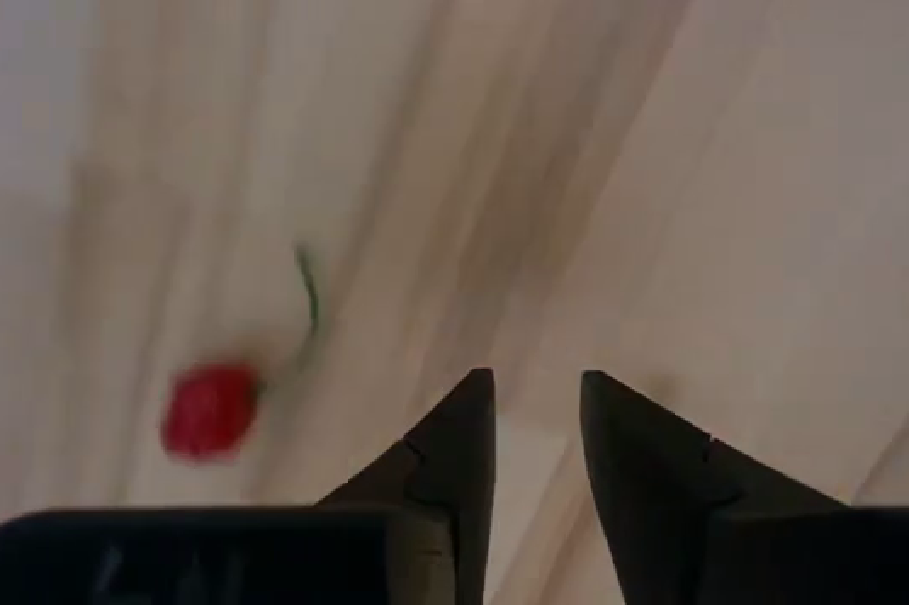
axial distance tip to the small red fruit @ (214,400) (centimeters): 2.0
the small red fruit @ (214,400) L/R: left
